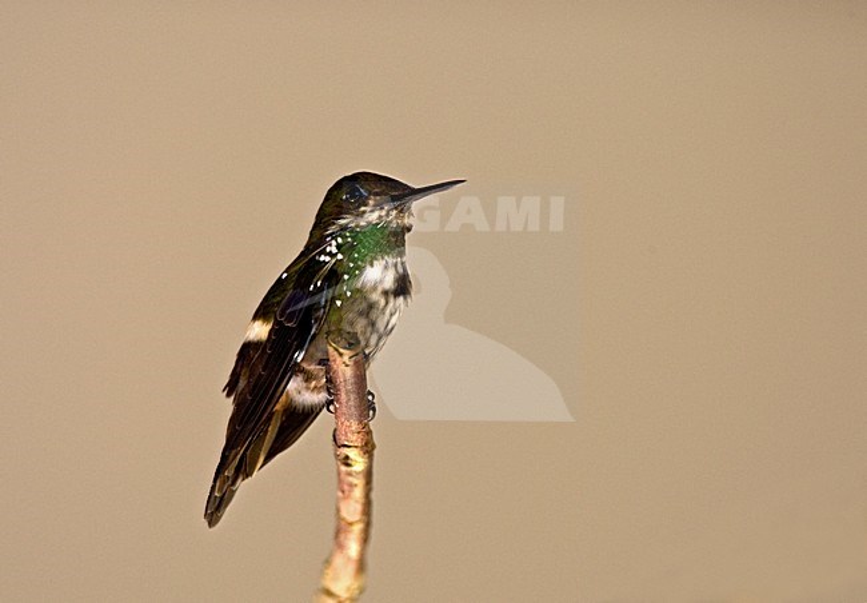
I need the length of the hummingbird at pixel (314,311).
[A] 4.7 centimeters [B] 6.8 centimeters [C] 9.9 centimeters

[B]

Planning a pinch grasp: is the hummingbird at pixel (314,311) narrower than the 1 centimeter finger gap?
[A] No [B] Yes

[A]

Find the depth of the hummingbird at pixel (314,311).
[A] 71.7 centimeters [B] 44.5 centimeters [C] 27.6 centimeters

[C]

